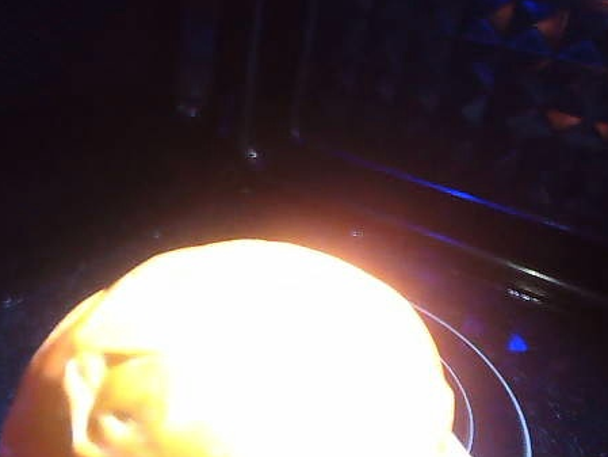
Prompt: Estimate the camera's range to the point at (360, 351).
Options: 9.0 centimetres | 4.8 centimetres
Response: 9.0 centimetres

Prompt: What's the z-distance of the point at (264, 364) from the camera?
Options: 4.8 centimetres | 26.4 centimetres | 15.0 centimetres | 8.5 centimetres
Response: 8.5 centimetres

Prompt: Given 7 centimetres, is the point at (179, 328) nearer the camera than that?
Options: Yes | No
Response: No

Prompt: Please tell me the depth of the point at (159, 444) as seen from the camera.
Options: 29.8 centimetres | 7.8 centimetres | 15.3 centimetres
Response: 7.8 centimetres

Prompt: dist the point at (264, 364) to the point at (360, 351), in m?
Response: 0.015 metres

